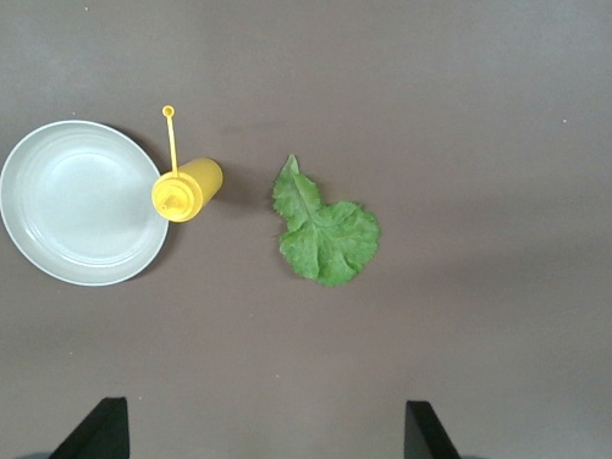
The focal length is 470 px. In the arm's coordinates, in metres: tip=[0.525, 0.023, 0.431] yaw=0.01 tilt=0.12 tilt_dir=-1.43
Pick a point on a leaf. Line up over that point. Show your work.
Leaf: pixel (330, 241)
Going straight down, the gripper lands at: (284, 208)
Offset right in the picture ≈ 0.056 m
Offset up in the picture ≈ -0.043 m
Picture right, in the arm's axes = (cos(yaw), sin(yaw)) = (cos(0.01), sin(0.01)) = (1.000, 0.010)
Picture up, in the arm's axes = (-sin(yaw), cos(yaw)) = (-0.010, 1.000)
Move = offset right · picture right + offset up · picture up = 0.056 · (1.000, 0.010) + (-0.043) · (-0.010, 1.000) = (0.056, -0.042) m
Target = tip + move = (0.525, 0.023) + (0.056, -0.042) = (0.581, -0.019) m
Distance to move = √(0.056² + (-0.042)²) = 0.070 m
Lined up before the move (within 0.02 m)? 0.070 ≥ 0.02, so no
